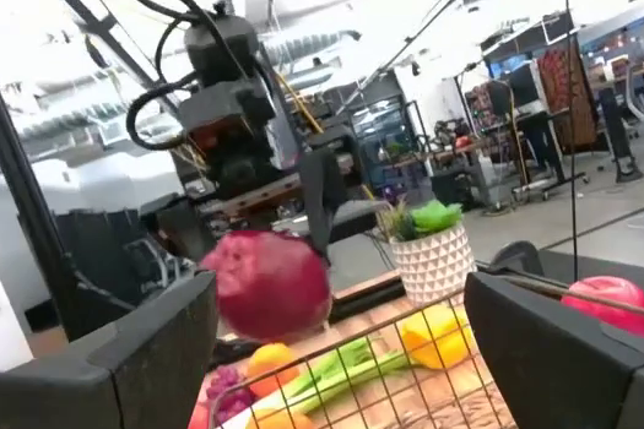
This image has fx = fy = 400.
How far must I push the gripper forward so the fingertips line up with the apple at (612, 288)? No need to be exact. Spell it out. Twenty-seven centimetres.
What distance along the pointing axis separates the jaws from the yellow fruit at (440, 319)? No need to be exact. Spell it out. Thirty-three centimetres.
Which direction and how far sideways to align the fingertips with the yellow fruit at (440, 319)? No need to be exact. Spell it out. Right fifteen centimetres.
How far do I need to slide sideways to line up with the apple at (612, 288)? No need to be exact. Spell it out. Right thirty-one centimetres.
